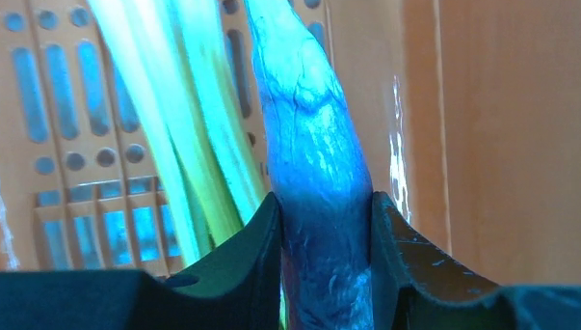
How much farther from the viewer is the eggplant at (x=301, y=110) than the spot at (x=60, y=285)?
8.4 cm

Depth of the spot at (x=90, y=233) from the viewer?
25.0 cm

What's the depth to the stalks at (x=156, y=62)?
20.2 cm

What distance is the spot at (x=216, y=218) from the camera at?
22.2 cm

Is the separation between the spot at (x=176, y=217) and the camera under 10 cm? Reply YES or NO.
NO

